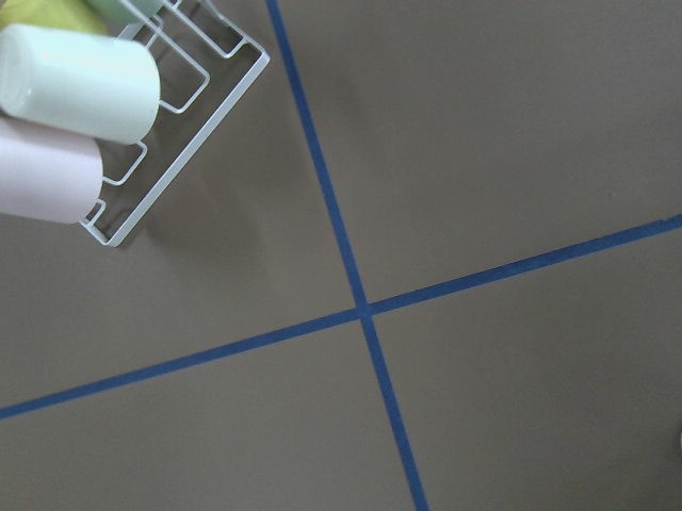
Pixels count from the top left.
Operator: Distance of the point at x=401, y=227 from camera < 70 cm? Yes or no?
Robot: Yes.
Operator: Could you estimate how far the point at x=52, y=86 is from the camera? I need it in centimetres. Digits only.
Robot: 30.9
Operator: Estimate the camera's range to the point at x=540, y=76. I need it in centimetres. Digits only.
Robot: 38.8
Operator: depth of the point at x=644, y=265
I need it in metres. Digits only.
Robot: 0.361
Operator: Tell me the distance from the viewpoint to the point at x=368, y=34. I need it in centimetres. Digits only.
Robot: 42.1
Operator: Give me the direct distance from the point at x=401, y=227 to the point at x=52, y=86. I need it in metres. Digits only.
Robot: 0.260
